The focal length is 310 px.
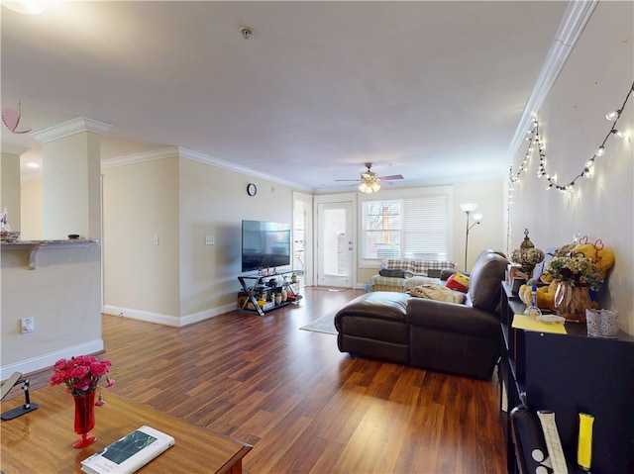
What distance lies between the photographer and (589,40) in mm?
1532

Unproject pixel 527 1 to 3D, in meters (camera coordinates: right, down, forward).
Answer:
(1.04, -1.17, 1.53)

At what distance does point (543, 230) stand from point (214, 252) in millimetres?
4105

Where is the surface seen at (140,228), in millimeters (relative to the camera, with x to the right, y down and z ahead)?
(-2597, -131, 4520)

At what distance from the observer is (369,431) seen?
1.96 metres

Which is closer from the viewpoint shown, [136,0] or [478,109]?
[136,0]

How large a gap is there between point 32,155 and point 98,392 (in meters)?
4.88

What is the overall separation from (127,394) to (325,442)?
1646mm

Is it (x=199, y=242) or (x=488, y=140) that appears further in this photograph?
(x=199, y=242)

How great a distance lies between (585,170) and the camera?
5.05 ft

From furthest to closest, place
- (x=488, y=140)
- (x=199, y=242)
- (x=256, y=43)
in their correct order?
1. (x=199, y=242)
2. (x=488, y=140)
3. (x=256, y=43)

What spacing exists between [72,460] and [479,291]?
277cm

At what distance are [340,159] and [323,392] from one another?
3.29 meters

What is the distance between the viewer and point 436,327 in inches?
107

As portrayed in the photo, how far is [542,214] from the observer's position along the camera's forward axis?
2473 millimetres

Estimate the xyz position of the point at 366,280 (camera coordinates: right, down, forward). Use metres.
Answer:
(1.11, 0.99, 7.00)

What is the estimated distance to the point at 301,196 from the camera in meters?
7.05

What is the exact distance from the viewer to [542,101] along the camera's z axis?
2426mm

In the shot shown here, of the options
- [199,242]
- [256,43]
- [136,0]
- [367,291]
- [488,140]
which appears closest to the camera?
[136,0]

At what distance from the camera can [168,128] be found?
11.0 ft

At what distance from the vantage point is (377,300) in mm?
3170

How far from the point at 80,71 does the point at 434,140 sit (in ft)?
11.5

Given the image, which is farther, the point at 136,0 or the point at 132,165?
the point at 132,165
